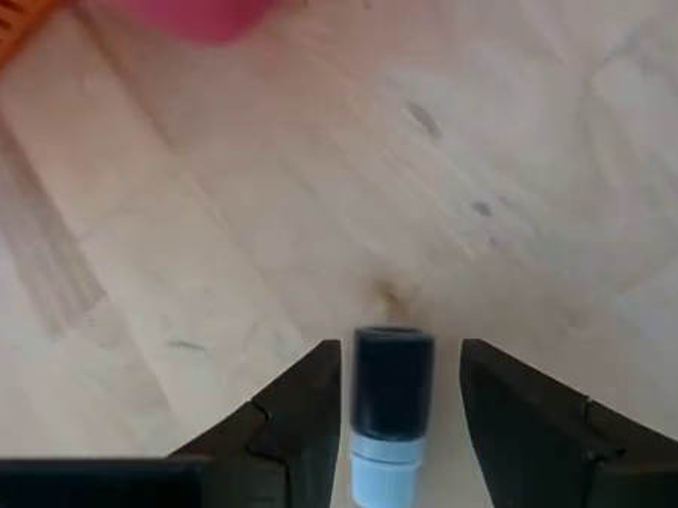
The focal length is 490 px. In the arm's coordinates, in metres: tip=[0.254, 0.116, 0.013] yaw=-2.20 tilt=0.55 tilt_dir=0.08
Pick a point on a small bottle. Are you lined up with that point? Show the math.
Small bottle: pixel (392, 384)
Spot straight below the gripper: (399, 357)
Gap right in the picture ≈ 0.001 m
Gap up in the picture ≈ -0.006 m
Picture right, in the arm's axes = (cos(yaw), sin(yaw)) = (cos(-2.20), sin(-2.20)) = (-0.589, -0.808)
Picture up, in the arm's axes = (-sin(yaw), cos(yaw)) = (0.808, -0.589)
Move = gap right × picture right + gap up × picture up = 0.001 × (-0.589, -0.808) + (-0.006) × (0.808, -0.589) = (-0.005, 0.003) m
Target = tip + move = (0.254, 0.116) + (-0.005, 0.003) = (0.249, 0.119) m
Length of the move = √((-0.005)² + 0.003²) = 0.006 m
Lined up (within 0.02 m)? 0.006 < 0.02, so yes
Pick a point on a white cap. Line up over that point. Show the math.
White cap: pixel (373, 484)
Spot straight below the gripper: (399, 357)
Gap right in the picture ≈ -0.005 m
Gap up in the picture ≈ -0.029 m
Picture right, in the arm's axes = (cos(yaw), sin(yaw)) = (cos(-2.20), sin(-2.20)) = (-0.589, -0.808)
Picture up, in the arm's axes = (-sin(yaw), cos(yaw)) = (0.808, -0.589)
Move = gap right × picture right + gap up × picture up = -0.005 × (-0.589, -0.808) + (-0.029) × (0.808, -0.589) = (-0.020, 0.021) m
Target = tip + move = (0.254, 0.116) + (-0.020, 0.021) = (0.234, 0.137) m
Length of the move = √((-0.020)² + 0.021²) = 0.029 m
Lined up to begin with (within 0.02 m)? 0.029 ≥ 0.02, so no
